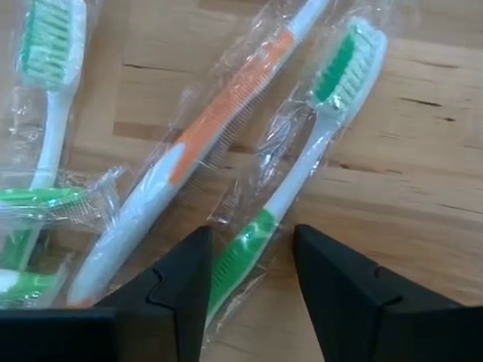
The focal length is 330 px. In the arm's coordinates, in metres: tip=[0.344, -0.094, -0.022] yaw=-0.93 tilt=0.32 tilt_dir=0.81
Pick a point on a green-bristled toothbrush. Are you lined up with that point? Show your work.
Green-bristled toothbrush: at (345, 78)
Spot straight below the gripper: (259, 236)
Offset right in the image ~ 0.024 m
Offset up in the image ~ 0.048 m
Image right, in the arm's axes = (cos(yaw), sin(yaw)) = (cos(-0.93), sin(-0.93)) = (0.598, -0.802)
Image up, in the arm's axes = (-sin(yaw), cos(yaw)) = (0.802, 0.598)
Move = offset right * image right + offset up * image up = 0.024 * (0.598, -0.802) + 0.048 * (0.802, 0.598) = (0.053, 0.009) m
Target = tip + move = (0.344, -0.094) + (0.053, 0.009) = (0.397, -0.085) m
Length of the move = sqrt(0.053**2 + 0.009**2) = 0.054 m
Lined up (within 0.02 m)? 0.054 >= 0.02, so no
